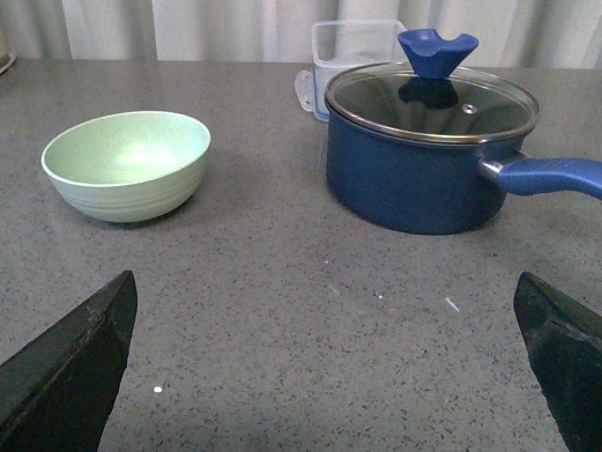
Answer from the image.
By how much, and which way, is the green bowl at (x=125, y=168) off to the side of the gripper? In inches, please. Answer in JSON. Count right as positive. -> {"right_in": -5.9}
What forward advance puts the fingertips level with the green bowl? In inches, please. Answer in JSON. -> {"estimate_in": 11.6}
